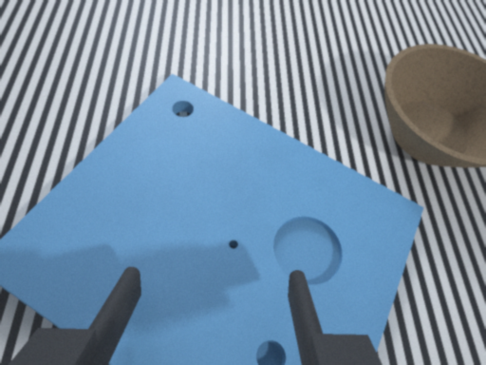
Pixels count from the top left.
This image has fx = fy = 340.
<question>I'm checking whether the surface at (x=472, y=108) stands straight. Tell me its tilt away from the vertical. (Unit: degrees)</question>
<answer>33</answer>
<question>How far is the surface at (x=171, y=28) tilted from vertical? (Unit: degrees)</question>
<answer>90</answer>
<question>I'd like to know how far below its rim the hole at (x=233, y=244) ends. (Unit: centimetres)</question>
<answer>0.9</answer>
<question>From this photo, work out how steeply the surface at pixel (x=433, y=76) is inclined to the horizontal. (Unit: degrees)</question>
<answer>58</answer>
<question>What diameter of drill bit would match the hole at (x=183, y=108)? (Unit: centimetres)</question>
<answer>1.3</answer>
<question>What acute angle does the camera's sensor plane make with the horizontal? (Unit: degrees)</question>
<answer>30</answer>
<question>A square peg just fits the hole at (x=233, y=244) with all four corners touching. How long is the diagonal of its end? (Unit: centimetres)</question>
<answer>0.5</answer>
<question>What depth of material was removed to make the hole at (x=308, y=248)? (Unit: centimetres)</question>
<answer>0.4</answer>
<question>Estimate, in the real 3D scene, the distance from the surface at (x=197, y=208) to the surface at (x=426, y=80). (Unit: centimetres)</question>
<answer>18.3</answer>
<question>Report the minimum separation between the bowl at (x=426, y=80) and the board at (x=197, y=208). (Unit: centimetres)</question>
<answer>2.8</answer>
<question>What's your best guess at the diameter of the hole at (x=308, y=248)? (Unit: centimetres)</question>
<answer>3.6</answer>
